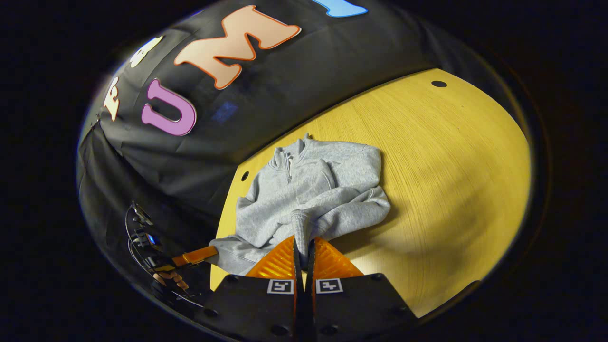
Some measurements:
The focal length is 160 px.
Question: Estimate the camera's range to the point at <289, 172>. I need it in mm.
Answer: Around 449 millimetres.

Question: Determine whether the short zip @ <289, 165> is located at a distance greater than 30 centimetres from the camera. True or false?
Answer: True.

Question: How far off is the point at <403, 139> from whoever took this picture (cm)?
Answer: That's 28.0 centimetres.

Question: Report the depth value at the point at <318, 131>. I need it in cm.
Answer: 50.0 centimetres or so.

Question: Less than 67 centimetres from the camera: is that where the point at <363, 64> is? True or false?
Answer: True.

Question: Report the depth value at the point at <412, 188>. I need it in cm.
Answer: Looks like 21.8 centimetres.

